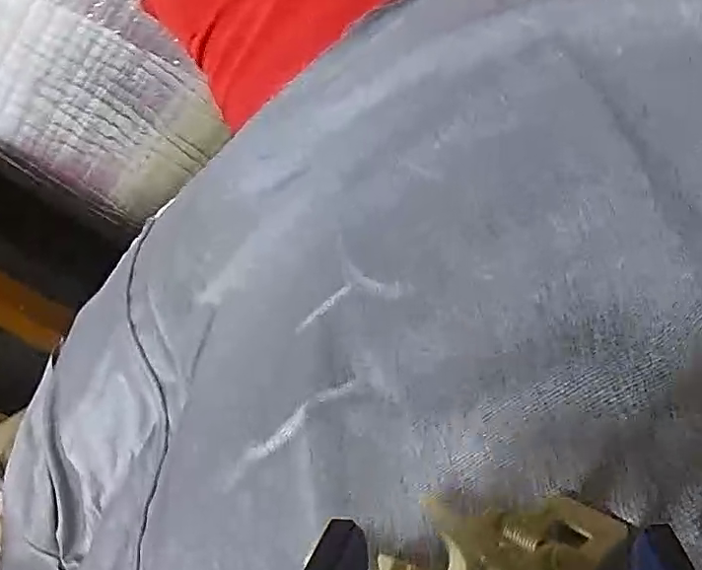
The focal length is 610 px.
nearer to lens (the spot at (58, 144) / the spot at (674, 222)) ... spot at (674, 222)
the spot at (307, 509) z distance from camera (centimeters) ... 24.0
the spot at (470, 2) camera range (centimeters) ... 39.5
